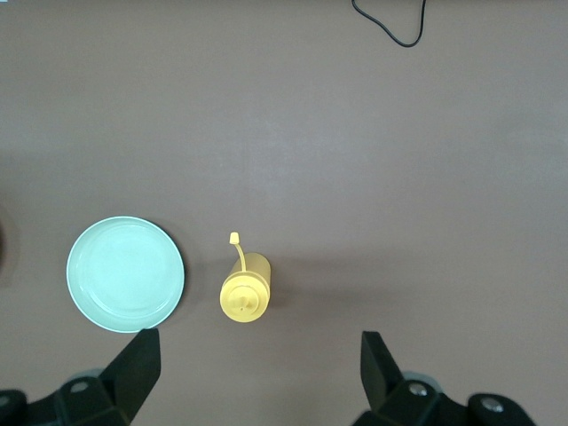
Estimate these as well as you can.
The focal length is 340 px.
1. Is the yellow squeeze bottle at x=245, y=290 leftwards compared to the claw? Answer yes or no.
Yes
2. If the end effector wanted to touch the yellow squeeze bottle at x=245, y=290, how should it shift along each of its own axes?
Left: 37mm, down: 64mm, forward: 255mm
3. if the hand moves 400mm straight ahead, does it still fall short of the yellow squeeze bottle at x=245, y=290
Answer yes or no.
No
